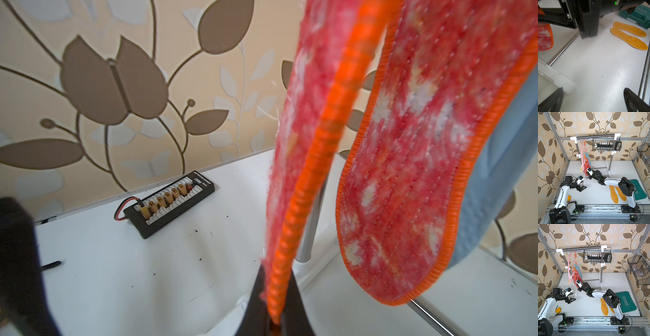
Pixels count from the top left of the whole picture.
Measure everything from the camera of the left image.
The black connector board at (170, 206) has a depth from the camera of 34.5 centimetres.
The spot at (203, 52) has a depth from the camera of 39.7 centimetres.
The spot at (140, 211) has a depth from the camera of 33.2 centimetres.
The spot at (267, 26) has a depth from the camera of 44.6 centimetres.
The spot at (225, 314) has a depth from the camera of 23.6 centimetres.
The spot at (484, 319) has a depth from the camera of 24.2 centimetres.
